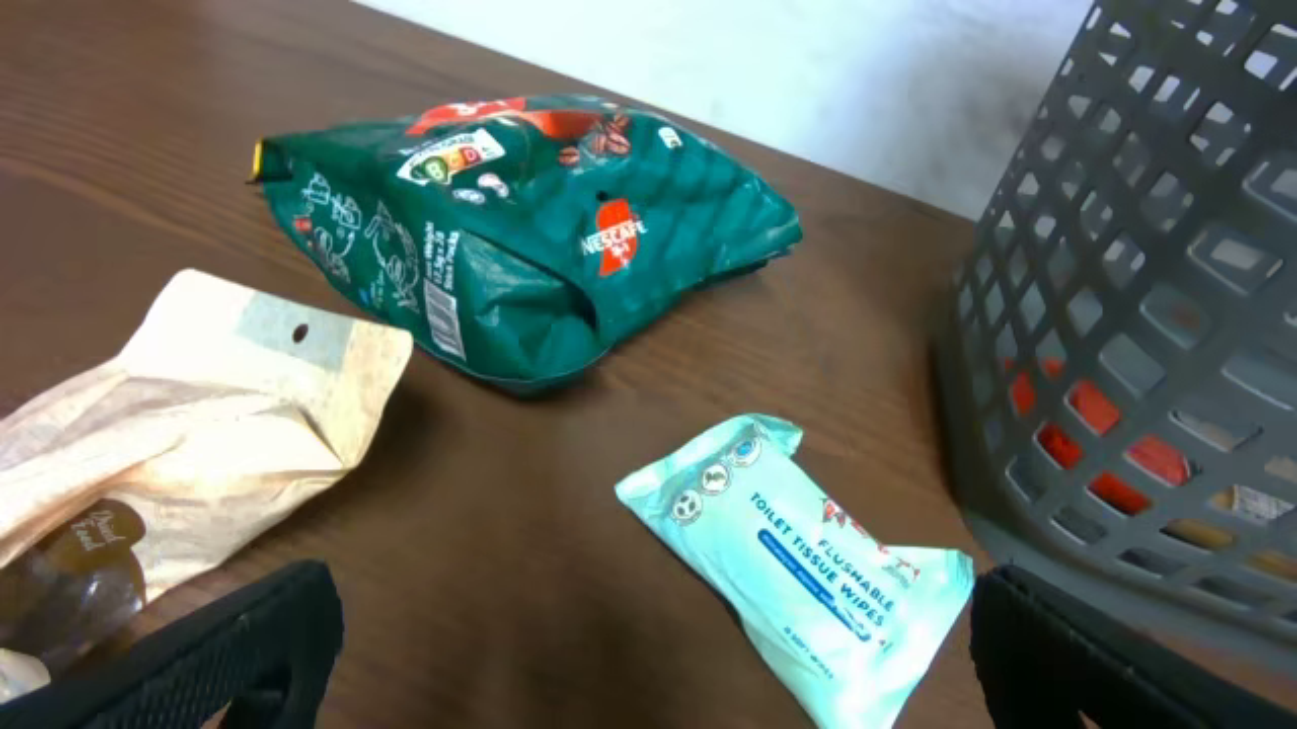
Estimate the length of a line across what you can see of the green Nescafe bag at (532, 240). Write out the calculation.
True span ≈ 22.7 cm
Edge pixels: (329, 278), (776, 195)
Span in pixels = √((776 − 329)² + (278 − 195)²) = 455 px
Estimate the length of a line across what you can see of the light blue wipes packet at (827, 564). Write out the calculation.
True span ≈ 11.6 cm
Edge pixels: (709, 429), (922, 673)
Span in pixels = √((922 − 709)² + (673 − 429)²) = 324 px
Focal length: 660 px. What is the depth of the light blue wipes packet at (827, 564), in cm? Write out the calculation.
Distance = focal length × true span ÷ span in pixels = 660 × 11.6 ÷ 324 = 23.6 cm
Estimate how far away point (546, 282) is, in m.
0.266
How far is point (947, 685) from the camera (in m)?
0.257
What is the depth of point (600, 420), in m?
0.307
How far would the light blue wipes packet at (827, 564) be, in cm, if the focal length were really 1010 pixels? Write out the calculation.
Distance = focal length × true span ÷ span in pixels = 1010 × 11.6 ÷ 324 = 36.2 cm
